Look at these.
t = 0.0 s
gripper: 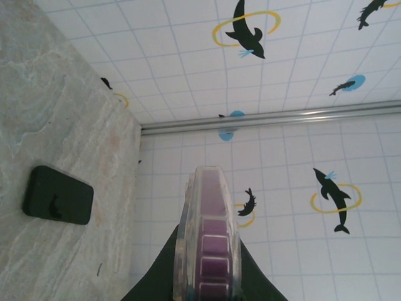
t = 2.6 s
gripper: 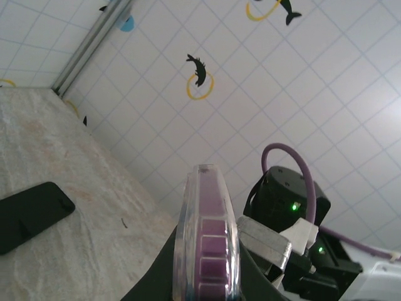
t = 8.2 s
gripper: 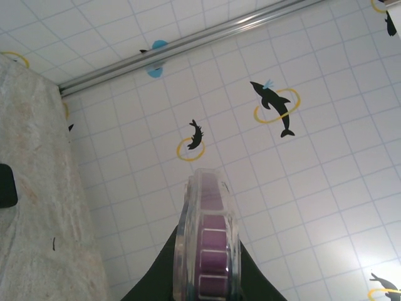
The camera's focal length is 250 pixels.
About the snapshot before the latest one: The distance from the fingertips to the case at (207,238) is 0.03 meters.
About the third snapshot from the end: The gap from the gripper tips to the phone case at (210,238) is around 0.03 meters.
